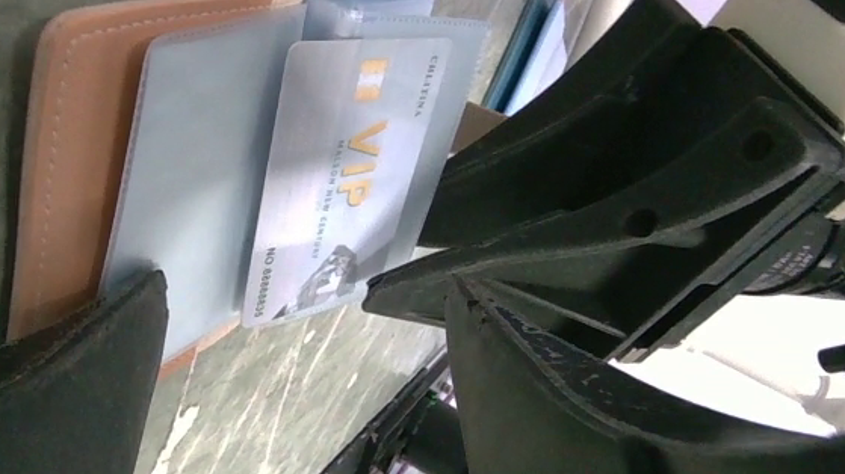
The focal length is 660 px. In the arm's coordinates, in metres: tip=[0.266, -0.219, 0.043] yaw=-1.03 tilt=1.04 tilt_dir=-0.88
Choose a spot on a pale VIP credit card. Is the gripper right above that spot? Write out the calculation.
Pale VIP credit card: pixel (348, 177)
Where the gripper would land: (209, 240)
Gap right in the image ≈ 0.040 m
Gap up in the image ≈ -0.002 m
Image right, in the arm's axes = (cos(yaw), sin(yaw)) = (cos(-1.03), sin(-1.03)) = (0.515, -0.857)
Image up, in the arm's axes = (-sin(yaw), cos(yaw)) = (0.857, 0.515)
Move = gap right × image right + gap up × image up = 0.040 × (0.515, -0.857) + (-0.002) × (0.857, 0.515) = (0.019, -0.035) m
Target = tip + move = (0.266, -0.219) + (0.019, -0.035) = (0.285, -0.254) m
Distance to move = √(0.019² + (-0.035)²) = 0.040 m
Lined up (within 0.02 m)? 0.040 ≥ 0.02, so no
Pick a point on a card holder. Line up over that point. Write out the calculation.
Card holder: pixel (76, 132)
Where the gripper would land: (209, 240)
Gap right in the image ≈ -0.024 m
Gap up in the image ≈ 0.047 m
Image right, in the arm's axes = (cos(yaw), sin(yaw)) = (cos(-1.03), sin(-1.03)) = (0.515, -0.857)
Image up, in the arm's axes = (-sin(yaw), cos(yaw)) = (0.857, 0.515)
Move = gap right × image right + gap up × image up = -0.024 × (0.515, -0.857) + 0.047 × (0.857, 0.515) = (0.028, 0.045) m
Target = tip + move = (0.266, -0.219) + (0.028, 0.045) = (0.294, -0.174) m
Distance to move = √(0.028² + 0.045²) = 0.053 m
Lined up before the move (within 0.02 m)? 0.053 ≥ 0.02, so no
